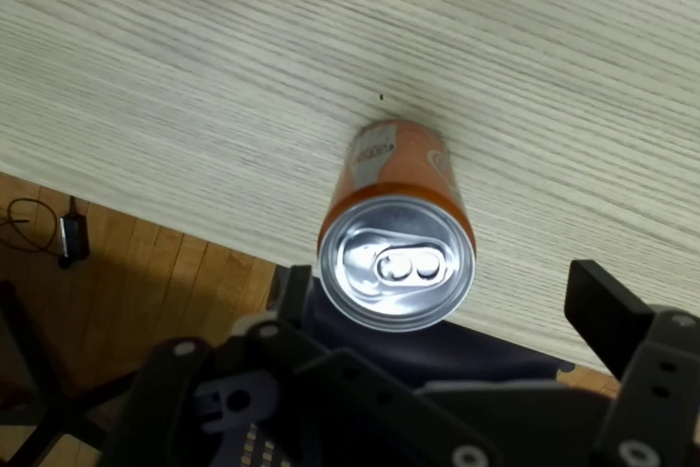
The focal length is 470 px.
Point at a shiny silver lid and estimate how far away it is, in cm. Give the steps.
Pixel: (397, 251)
Edge pixels: (319, 263), (474, 263)
Apparent span = 474 - 319 = 155 px
True span: about 5.3 cm
Distance = focal length * true span / apparent span = 470 * 5.3 / 155 = 16.1 cm
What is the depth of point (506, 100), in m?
0.235
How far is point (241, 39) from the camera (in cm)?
23.4
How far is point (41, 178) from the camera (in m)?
0.277
